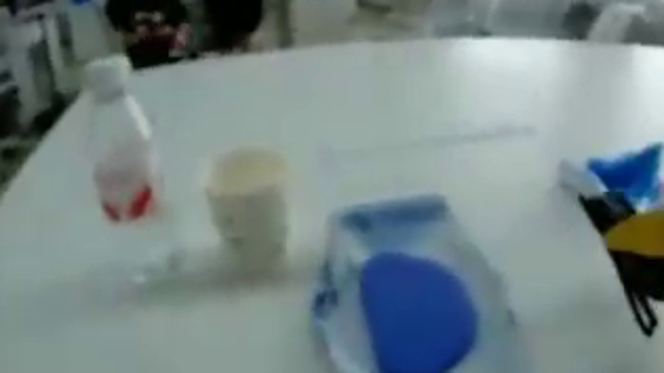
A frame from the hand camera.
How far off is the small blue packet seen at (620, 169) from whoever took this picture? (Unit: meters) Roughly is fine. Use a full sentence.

The camera sees the small blue packet seen at (620, 169) at a depth of 0.43 m.

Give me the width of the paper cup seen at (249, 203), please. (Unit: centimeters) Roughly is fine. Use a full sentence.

Edge to edge, the paper cup seen at (249, 203) spans 5 cm.

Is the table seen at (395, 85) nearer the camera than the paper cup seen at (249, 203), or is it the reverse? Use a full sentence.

Between the table seen at (395, 85) and the paper cup seen at (249, 203), the one more in the foreground is the paper cup.

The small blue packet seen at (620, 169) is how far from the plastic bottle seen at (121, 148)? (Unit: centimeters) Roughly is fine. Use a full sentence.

The straight-line distance between the plastic bottle seen at (121, 148) and the small blue packet seen at (620, 169) is 46 cm.

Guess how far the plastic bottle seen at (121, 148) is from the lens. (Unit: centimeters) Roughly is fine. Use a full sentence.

The camera is separated from the plastic bottle seen at (121, 148) by 26 cm.

